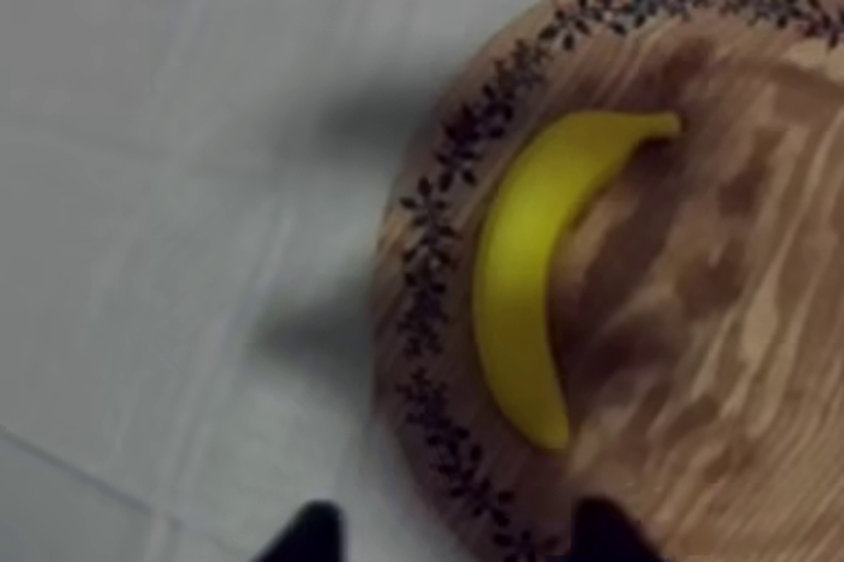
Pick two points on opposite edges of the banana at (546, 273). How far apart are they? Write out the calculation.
Physical size ≈ 13.0 cm
Edge pixels: (500, 406), (605, 110)
Size in pixels = √((605 - 500)² + (406 - 110)²) = 314 px
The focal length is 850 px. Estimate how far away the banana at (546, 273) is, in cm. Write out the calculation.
Distance from the camera = focal length · physical size / size in pixels = 850 · 13.0 / 314 = 35.2 cm
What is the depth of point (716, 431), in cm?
35.7
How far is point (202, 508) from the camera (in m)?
0.397
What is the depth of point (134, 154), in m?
0.397
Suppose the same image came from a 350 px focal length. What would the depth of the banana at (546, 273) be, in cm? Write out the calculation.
Distance from the camera = focal length · physical size / size in pixels = 350 · 13.0 / 314 = 14.5 cm
